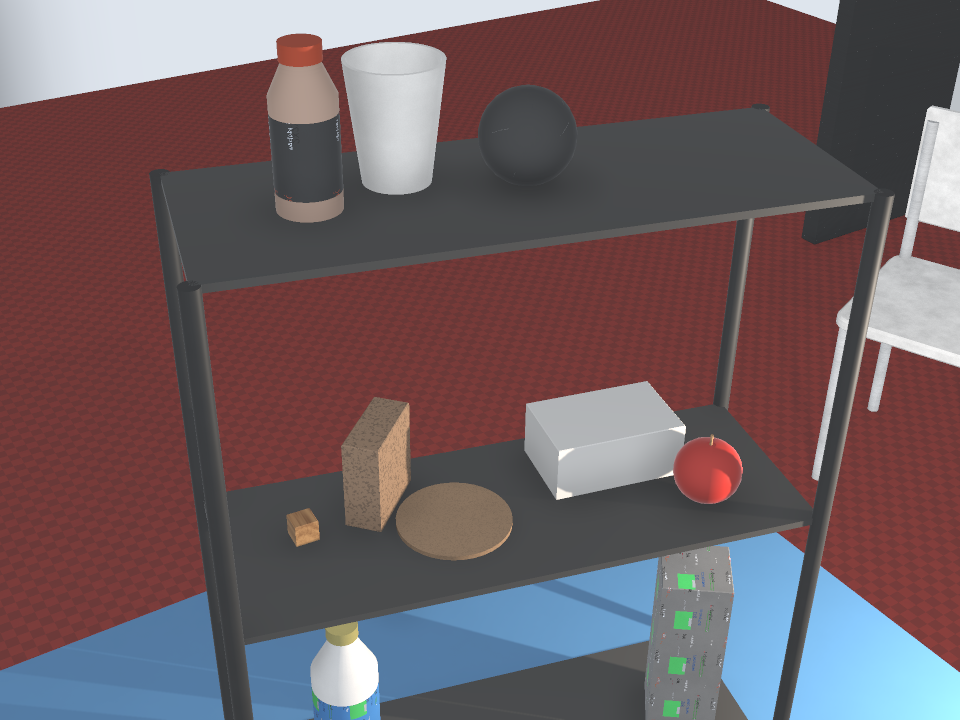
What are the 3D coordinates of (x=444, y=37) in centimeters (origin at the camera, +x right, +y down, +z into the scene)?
(-17.4, -158.3, 614.3)

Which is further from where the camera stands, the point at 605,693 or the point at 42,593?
the point at 42,593

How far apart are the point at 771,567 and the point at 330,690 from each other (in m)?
0.602

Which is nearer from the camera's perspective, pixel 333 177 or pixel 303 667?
pixel 333 177

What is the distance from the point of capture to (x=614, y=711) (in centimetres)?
129.5

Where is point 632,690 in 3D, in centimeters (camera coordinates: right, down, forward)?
(16.1, 34.9, 132.0)

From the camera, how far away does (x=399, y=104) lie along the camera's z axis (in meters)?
0.867

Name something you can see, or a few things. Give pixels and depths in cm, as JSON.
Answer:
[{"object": "box", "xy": [602, 439], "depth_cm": 108.8}, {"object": "block", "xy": [303, 527], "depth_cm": 103.6}]

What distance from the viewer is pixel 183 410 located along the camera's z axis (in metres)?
1.046

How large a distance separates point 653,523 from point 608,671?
33.1 centimetres

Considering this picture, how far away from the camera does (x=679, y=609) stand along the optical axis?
1.182m

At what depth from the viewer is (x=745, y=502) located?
3.614 ft

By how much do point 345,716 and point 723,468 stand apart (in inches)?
16.55

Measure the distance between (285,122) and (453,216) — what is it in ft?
0.438

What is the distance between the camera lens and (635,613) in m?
1.429

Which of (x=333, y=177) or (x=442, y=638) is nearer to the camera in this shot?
(x=333, y=177)

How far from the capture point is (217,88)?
5487mm

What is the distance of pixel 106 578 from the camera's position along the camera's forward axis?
277.9 cm
